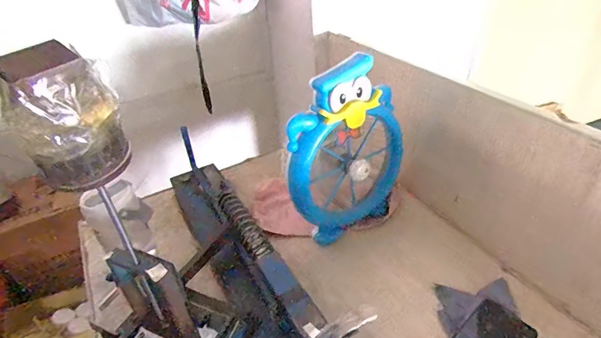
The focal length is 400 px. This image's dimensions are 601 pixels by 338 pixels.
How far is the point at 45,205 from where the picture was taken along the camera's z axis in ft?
3.365

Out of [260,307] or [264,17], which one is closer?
[260,307]

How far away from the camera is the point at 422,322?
0.596 metres

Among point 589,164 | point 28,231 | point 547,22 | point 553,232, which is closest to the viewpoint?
point 589,164

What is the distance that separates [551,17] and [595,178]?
1790 millimetres

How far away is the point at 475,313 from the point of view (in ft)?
1.846

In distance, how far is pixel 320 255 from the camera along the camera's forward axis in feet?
2.355

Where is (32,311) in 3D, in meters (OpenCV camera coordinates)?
(-0.646, 0.344, 0.967)

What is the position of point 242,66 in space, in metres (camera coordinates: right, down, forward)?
(-0.189, -0.335, 1.293)

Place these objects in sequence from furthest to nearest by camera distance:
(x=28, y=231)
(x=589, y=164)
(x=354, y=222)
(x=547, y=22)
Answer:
1. (x=547, y=22)
2. (x=28, y=231)
3. (x=354, y=222)
4. (x=589, y=164)

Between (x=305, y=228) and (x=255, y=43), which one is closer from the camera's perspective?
(x=305, y=228)

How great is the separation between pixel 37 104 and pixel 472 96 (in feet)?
1.838

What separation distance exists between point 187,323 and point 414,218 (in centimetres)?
48.1

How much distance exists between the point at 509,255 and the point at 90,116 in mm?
654

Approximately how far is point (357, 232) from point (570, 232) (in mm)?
332

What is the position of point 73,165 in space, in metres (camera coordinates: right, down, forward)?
(-0.146, -0.002, 0.256)

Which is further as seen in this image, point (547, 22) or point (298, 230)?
point (547, 22)

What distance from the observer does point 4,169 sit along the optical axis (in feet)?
3.370

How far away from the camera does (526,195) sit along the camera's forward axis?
1.971ft

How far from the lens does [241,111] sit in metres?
1.392

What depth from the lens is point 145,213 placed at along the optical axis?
67.0 cm

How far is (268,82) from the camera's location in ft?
4.524

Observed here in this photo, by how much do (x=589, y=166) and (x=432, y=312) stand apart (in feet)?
0.971
